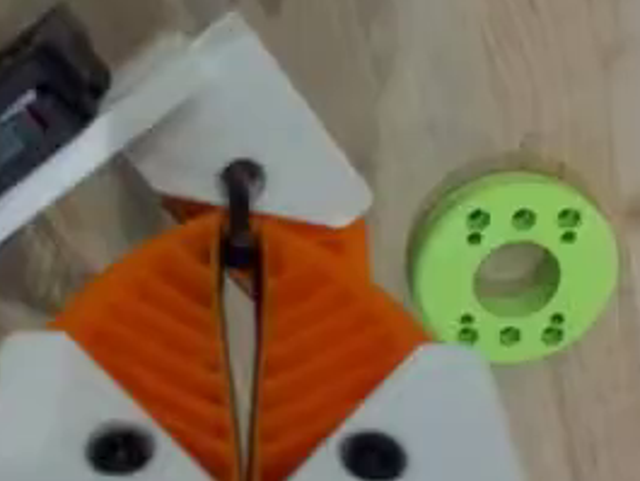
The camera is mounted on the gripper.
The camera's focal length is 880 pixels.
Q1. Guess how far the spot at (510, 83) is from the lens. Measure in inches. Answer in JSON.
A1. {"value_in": 15.0}

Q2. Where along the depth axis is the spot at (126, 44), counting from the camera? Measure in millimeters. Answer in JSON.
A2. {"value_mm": 354}

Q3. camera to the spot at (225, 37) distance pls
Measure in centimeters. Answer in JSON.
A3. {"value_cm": 19.0}

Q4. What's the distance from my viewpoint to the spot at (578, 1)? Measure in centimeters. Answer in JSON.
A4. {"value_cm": 36.9}

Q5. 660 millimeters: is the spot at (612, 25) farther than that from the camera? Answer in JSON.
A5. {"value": false}

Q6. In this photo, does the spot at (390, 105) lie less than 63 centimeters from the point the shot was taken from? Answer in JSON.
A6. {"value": true}

